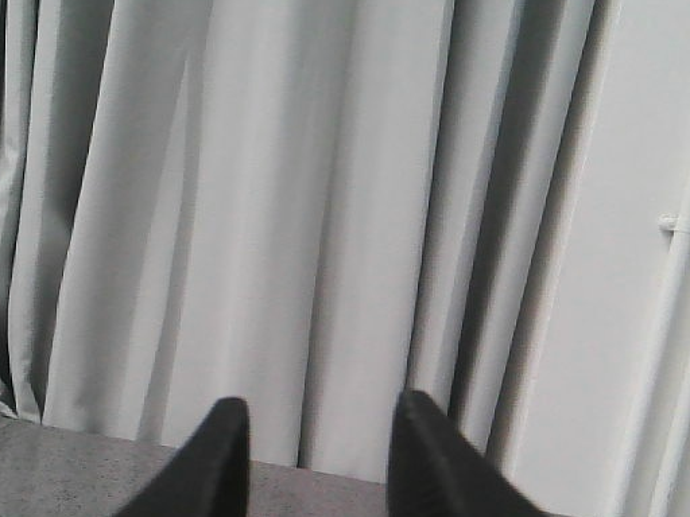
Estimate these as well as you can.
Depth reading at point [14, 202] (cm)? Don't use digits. seventy centimetres
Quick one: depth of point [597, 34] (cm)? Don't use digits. seventy-one centimetres
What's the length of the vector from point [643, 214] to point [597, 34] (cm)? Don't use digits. twenty centimetres
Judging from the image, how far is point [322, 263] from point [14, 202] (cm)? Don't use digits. thirty-four centimetres
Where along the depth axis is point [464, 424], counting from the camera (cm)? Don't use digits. seventy-six centimetres
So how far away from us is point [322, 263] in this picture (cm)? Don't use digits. seventy-five centimetres
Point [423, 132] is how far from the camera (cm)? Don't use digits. seventy centimetres
